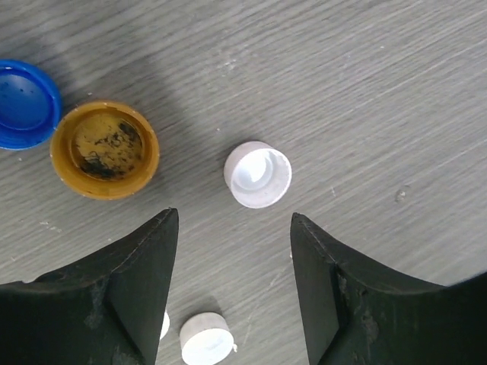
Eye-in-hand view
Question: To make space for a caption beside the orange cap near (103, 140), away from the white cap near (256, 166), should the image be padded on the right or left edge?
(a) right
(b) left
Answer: (b) left

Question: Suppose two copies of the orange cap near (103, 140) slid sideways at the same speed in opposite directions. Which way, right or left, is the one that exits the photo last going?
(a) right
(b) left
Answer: (a) right

